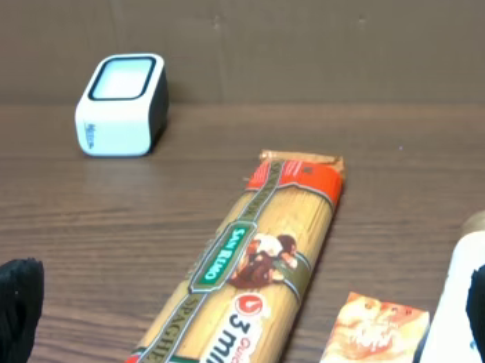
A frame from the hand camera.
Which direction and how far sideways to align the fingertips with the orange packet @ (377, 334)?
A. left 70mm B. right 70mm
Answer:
B
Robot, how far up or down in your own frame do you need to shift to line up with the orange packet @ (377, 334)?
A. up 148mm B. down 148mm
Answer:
B
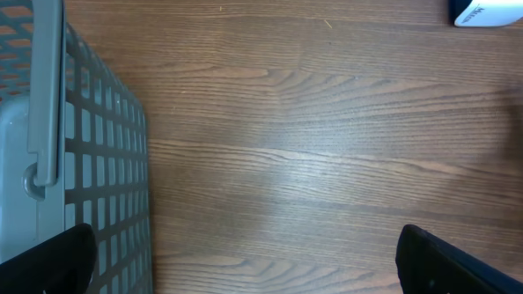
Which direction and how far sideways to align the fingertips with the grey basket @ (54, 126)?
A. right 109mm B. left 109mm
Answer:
B
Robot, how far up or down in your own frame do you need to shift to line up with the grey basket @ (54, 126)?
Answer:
up 6mm
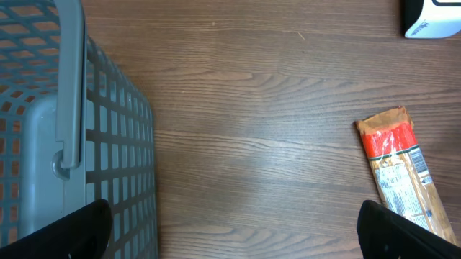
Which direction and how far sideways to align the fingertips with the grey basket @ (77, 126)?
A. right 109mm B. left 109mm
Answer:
B
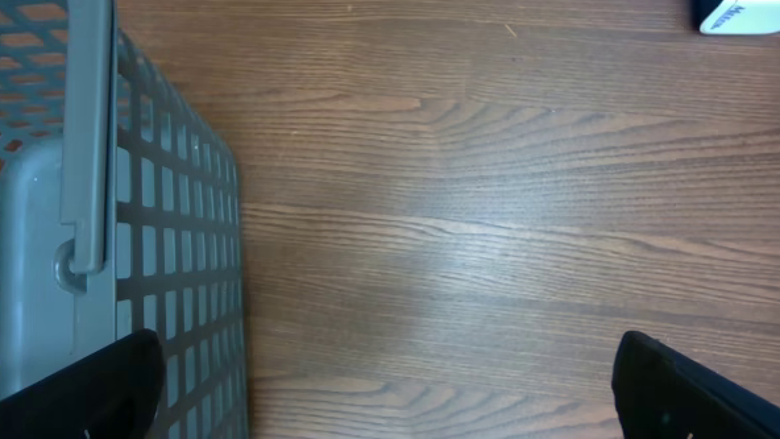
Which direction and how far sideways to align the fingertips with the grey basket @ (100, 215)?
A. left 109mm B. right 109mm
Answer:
A
